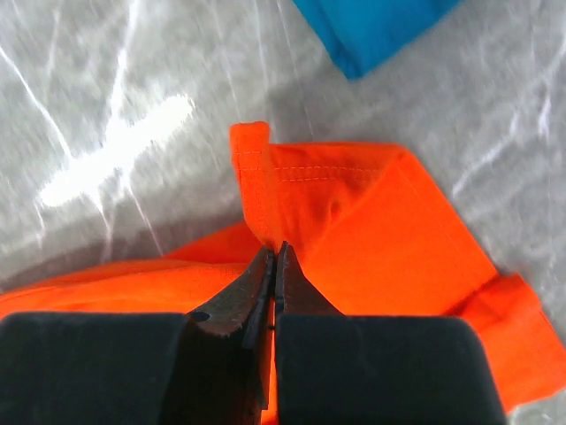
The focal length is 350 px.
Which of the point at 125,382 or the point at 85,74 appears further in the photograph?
the point at 85,74

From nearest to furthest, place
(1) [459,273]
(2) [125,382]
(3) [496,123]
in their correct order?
(2) [125,382]
(3) [496,123]
(1) [459,273]

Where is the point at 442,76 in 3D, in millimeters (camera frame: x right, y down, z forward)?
(74, -65, 168)

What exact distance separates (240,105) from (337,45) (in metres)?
0.05

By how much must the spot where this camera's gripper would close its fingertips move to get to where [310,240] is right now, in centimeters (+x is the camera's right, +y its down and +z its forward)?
(1.6, -0.3, 3.4)

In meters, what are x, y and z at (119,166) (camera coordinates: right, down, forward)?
(-0.086, -0.023, 0.175)

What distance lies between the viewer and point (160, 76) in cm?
16.0

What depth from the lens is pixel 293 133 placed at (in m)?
0.17

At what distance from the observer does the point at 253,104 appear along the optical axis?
168mm

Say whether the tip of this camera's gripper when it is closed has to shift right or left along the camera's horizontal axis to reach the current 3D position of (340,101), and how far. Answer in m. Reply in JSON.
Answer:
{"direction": "right", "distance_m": 0.030}

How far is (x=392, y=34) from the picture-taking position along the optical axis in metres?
0.14

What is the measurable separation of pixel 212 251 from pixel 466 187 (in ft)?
0.47

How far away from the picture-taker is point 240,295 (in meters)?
0.09

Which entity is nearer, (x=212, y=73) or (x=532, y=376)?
(x=212, y=73)

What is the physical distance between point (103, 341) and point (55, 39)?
0.563 ft

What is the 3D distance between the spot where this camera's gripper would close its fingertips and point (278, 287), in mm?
53

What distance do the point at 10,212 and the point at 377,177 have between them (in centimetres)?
19.3

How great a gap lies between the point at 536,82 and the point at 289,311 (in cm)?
17.6

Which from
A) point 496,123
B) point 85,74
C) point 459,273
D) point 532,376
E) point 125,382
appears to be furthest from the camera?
point 532,376

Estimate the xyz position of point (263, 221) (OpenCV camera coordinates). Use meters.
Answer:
(-0.012, 0.005, 0.155)

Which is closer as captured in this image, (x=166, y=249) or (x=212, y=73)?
(x=212, y=73)

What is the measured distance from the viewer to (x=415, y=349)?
3.2 cm

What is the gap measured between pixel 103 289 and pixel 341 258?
0.13 meters

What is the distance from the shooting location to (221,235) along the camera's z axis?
19.0cm

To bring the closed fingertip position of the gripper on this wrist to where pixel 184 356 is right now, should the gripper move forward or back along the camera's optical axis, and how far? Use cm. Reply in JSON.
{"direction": "back", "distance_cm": 11.5}

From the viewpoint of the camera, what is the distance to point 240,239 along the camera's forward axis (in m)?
0.19

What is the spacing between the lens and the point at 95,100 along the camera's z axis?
16.3cm
